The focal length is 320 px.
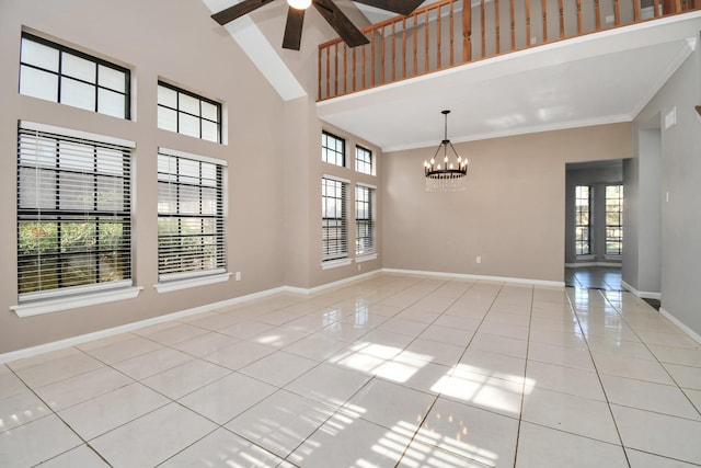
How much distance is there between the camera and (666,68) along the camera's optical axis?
3.55 m

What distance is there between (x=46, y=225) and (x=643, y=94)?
7.02 metres

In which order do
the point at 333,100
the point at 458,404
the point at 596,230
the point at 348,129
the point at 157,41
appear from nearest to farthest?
the point at 458,404 < the point at 157,41 < the point at 333,100 < the point at 348,129 < the point at 596,230

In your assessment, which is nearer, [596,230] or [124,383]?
[124,383]

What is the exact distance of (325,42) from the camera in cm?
531

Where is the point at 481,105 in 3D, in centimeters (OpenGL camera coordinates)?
(191, 187, -465)

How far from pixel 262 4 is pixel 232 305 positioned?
3.50 meters

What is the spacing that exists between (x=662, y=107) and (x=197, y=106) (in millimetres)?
5784

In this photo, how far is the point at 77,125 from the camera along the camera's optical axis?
2.95 m

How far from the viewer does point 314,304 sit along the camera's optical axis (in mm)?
4516

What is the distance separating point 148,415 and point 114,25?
3606 mm

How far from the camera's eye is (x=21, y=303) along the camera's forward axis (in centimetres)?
271

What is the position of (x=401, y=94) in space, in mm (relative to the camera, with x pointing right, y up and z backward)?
(710, 1940, -4441)

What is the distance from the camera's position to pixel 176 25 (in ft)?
12.1

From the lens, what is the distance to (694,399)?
6.72 ft

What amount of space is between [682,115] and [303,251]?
15.9 ft

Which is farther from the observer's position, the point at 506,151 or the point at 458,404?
the point at 506,151

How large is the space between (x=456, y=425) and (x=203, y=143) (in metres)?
3.98

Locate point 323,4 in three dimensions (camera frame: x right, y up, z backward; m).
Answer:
(-0.23, 1.93, -2.69)

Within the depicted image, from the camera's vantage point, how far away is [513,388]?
2195 mm

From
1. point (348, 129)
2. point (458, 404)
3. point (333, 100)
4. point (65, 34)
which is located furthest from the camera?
point (348, 129)

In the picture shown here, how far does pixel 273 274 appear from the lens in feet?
16.6

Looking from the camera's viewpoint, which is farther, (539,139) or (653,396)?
(539,139)
